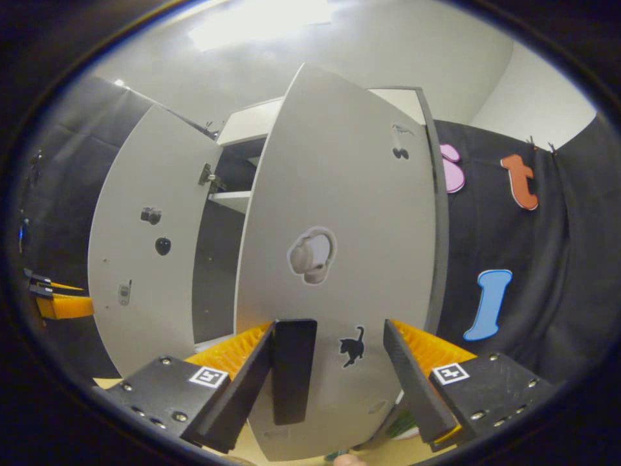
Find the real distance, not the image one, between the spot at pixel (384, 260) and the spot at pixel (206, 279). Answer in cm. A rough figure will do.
~46cm
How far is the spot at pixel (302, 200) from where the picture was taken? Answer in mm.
~179mm
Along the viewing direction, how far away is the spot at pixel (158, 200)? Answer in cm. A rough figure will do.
~33cm
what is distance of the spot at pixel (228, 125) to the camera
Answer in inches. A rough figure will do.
~19in
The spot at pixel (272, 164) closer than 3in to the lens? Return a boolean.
False
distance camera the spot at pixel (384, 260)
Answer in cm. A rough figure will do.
~21cm
